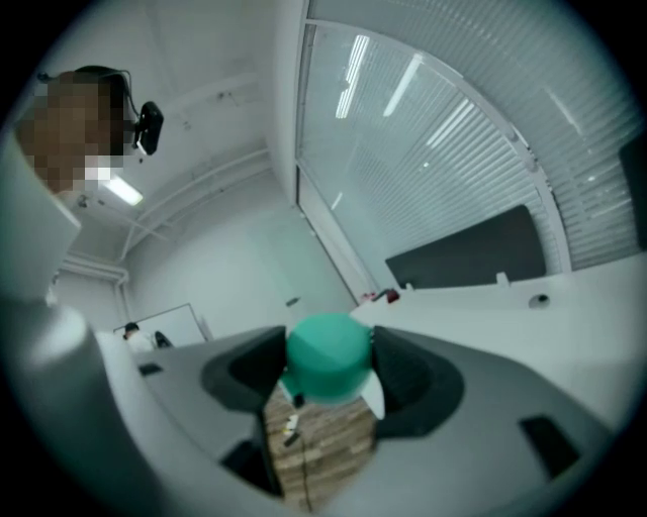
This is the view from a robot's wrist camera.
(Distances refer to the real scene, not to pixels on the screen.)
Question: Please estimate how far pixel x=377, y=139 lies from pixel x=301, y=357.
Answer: 0.85 metres

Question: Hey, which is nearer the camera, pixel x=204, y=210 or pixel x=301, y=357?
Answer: pixel x=301, y=357

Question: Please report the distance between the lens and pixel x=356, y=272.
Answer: 2.68 metres

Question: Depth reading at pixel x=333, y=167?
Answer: 1.05 metres

